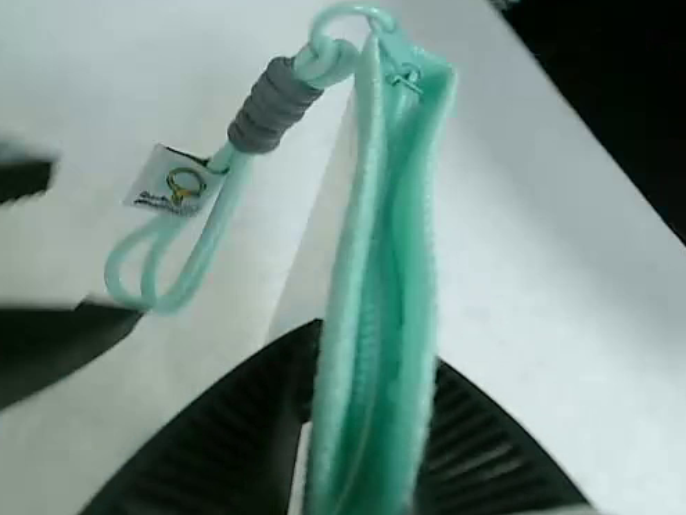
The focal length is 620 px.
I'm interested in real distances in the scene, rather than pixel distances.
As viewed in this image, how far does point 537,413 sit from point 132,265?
0.790 feet

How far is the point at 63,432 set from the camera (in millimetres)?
292

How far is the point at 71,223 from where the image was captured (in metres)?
0.332

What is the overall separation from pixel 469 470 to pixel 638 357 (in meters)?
0.353

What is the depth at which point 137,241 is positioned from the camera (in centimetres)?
33.7

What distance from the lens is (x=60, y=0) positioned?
0.384 meters

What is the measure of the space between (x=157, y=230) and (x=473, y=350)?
0.191 meters

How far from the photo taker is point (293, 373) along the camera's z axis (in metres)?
0.120

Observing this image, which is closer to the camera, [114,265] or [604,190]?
[114,265]

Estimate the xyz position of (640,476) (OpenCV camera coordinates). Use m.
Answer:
(0.179, 0.132, 0.361)

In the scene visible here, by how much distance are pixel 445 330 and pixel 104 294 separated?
18.6cm

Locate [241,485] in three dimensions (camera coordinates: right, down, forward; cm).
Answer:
(-1.5, 3.3, 9.2)

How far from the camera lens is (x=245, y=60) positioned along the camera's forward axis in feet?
1.324

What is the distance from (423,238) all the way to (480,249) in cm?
28.8

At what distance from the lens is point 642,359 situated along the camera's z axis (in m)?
0.397

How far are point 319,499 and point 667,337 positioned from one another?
1.250 feet

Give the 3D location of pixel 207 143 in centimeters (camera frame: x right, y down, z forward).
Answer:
(-7.8, -6.6, 37.1)

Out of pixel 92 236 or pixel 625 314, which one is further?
pixel 625 314

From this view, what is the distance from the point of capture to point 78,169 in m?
0.344

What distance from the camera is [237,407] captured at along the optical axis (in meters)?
0.108

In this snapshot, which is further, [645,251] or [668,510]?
[645,251]
